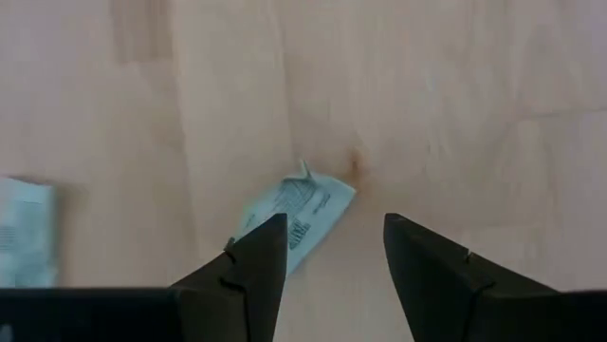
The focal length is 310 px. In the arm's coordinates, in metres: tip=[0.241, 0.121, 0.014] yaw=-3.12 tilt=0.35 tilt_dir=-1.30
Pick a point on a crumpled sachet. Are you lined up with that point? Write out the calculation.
Crumpled sachet: pixel (295, 211)
Where the gripper would land: (335, 213)
Error right in the image ≈ -0.018 m
Error up in the image ≈ 0.000 m
Image right, in the arm's axes = (cos(yaw), sin(yaw)) = (cos(-3.12), sin(-3.12)) = (-1.000, -0.022)
Image up, in the arm's axes = (-sin(yaw), cos(yaw)) = (0.022, -1.000)
Move = error right × image right + error up × image up = -0.018 × (-1.000, -0.022) + 0.000 × (0.022, -1.000) = (0.018, 0.000) m
New position = tip + move = (0.241, 0.121) + (0.018, 0.000) = (0.259, 0.121) m
Distance to move = √(0.018² + 0.000²) = 0.018 m
Lined up (within 0.02 m)? 0.018 < 0.02, so yes
